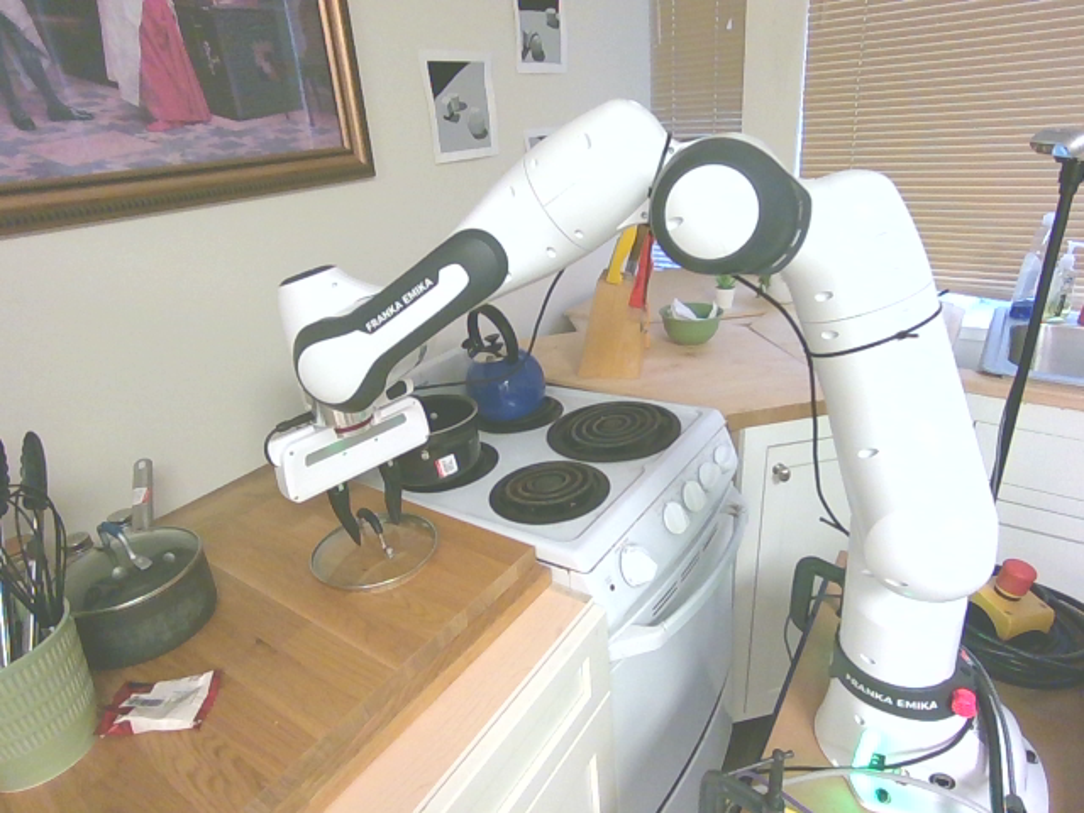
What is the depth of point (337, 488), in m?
0.841
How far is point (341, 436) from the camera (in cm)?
82.2
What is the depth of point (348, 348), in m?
0.649
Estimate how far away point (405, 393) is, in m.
0.853
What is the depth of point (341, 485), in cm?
84.3
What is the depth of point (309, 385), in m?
0.671
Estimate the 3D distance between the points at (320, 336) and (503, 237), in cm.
20.2
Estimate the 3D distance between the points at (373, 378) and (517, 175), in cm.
23.5
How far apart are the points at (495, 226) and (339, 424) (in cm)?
32.8
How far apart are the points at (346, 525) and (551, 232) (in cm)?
47.7
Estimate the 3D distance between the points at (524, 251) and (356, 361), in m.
0.192
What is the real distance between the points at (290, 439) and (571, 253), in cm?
39.9
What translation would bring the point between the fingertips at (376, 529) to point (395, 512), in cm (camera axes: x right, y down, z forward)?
2.4, -2.2, 0.3
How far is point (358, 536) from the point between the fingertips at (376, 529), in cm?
3.4
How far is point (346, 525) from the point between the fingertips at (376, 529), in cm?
5.0
